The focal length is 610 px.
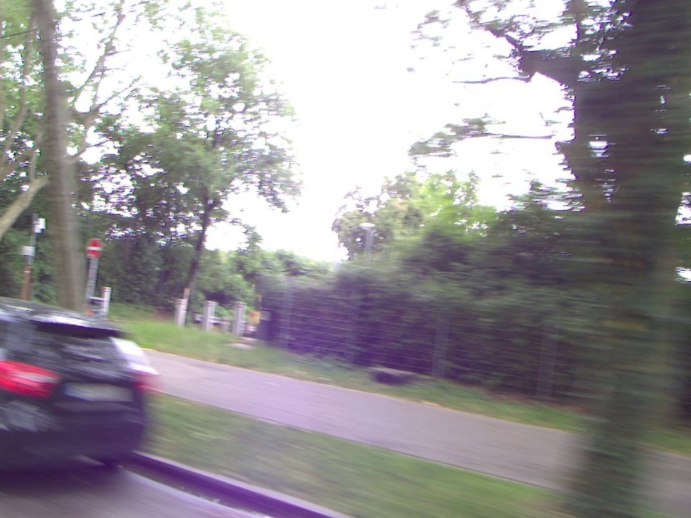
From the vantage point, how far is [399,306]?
15.9 metres

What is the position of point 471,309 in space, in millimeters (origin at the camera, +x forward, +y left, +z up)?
(15108, -3029, -1198)

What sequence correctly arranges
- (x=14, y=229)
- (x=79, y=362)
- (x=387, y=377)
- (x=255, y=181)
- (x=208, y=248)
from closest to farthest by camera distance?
(x=79, y=362), (x=387, y=377), (x=14, y=229), (x=255, y=181), (x=208, y=248)

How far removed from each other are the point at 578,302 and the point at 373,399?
18.7ft

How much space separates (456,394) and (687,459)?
4.84 m

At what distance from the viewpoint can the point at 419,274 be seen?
1841 centimetres

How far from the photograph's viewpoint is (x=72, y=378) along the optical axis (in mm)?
4526

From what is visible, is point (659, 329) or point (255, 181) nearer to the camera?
point (659, 329)

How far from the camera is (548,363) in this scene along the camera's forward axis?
14179 mm

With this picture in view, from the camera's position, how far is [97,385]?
15.6 feet

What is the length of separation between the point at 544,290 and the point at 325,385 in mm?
5456

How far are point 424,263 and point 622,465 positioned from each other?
1282cm

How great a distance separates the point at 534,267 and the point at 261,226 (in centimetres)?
1917

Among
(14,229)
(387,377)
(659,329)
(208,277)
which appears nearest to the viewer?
(659,329)

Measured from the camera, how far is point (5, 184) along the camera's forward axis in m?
26.8

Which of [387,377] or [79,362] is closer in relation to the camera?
[79,362]

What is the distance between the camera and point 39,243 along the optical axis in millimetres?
24648

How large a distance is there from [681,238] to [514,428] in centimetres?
620

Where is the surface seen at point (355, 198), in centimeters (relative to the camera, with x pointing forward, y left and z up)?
(5223, -70, 485)

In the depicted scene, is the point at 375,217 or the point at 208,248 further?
the point at 375,217

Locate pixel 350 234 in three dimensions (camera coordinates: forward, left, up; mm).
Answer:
(45329, -315, 1685)

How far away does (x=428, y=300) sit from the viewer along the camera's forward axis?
15743mm

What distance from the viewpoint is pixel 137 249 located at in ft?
99.1
